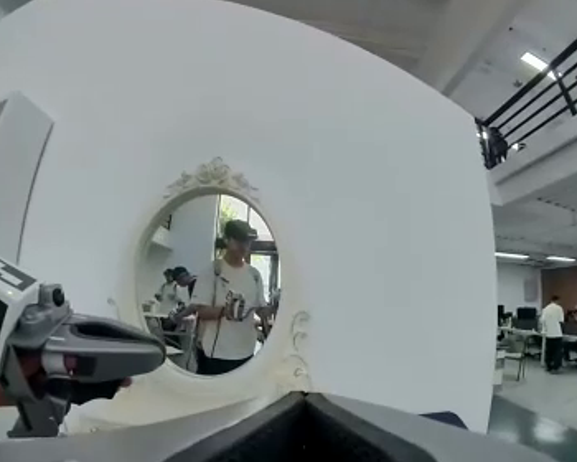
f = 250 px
Query: From the camera, how far is pixel <333, 126>?
Result: 835 millimetres.
Query: Quick one: how much further out is pixel <457, 81> than pixel <178, 149>?
Result: 2591 millimetres.
Query: what is distance of pixel <531, 342> to the camera
Result: 3342 millimetres.
